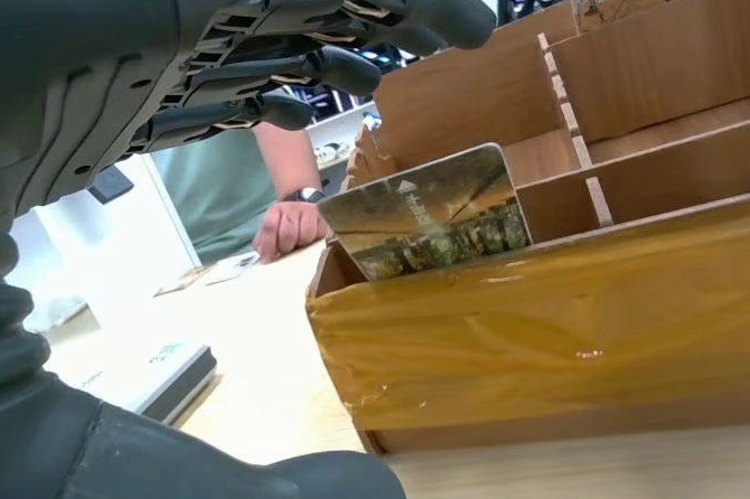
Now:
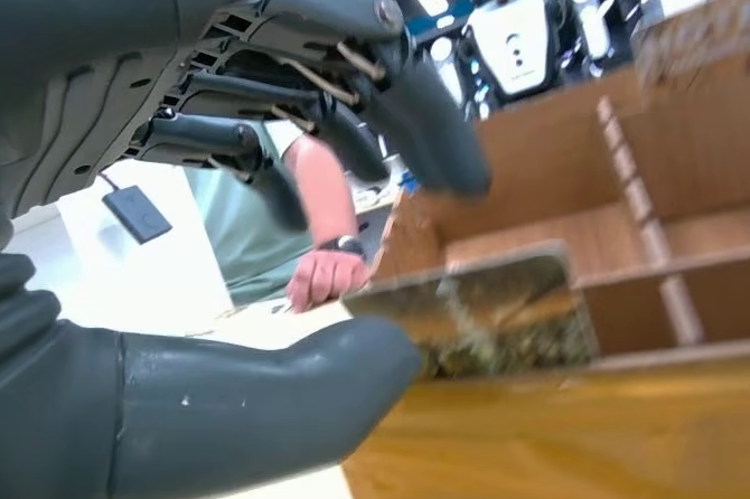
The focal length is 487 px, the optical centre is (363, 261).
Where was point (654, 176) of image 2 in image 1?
[586, 100]
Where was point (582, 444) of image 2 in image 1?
[523, 313]
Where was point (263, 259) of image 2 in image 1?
[227, 216]
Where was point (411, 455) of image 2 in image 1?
[384, 342]
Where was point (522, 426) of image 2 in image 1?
[474, 304]
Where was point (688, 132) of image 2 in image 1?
[616, 57]
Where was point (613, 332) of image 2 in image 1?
[547, 226]
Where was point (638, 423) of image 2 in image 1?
[566, 290]
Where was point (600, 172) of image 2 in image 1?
[542, 101]
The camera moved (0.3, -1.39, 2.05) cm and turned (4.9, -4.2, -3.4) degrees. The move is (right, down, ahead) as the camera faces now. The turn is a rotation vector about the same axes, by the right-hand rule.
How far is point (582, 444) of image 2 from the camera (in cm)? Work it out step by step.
In image 1: (523, 313)
Lens distortion: small
With the camera's turn undone = (523, 313) rotated by (-4.9, 4.2, 3.4) degrees = (561, 369)
Parallax in y = 369 - 444 = -75 px
Pixels from centre = 369 - 261 = 108 px
Depth = (focal length * move down - pixels from centre * move ahead) / parallax = (487 * (-1.39) - 108 * 2.05) / (-75) = (-676.93 - 221.4) / (-75) = -898.33 / (-75) = 12.0 cm
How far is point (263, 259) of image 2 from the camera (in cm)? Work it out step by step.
In image 1: (227, 216)
Lens distortion: small
With the camera's turn undone = (227, 216) rotated by (-4.9, 4.2, 3.4) degrees = (267, 251)
Parallax in y = 251 - 259 = -8 px, too small to triangulate
Estimated depth ~ 94.1 cm
